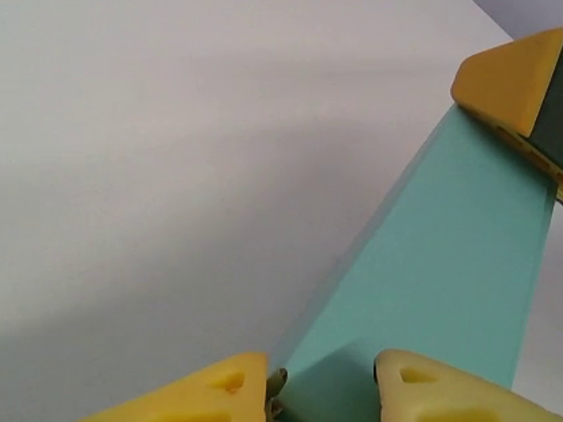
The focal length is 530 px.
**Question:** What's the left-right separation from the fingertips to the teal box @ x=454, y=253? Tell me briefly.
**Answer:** Best guess: 2.9 cm to the right.

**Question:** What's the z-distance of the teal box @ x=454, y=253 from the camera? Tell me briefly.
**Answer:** Approximately 12.0 cm.

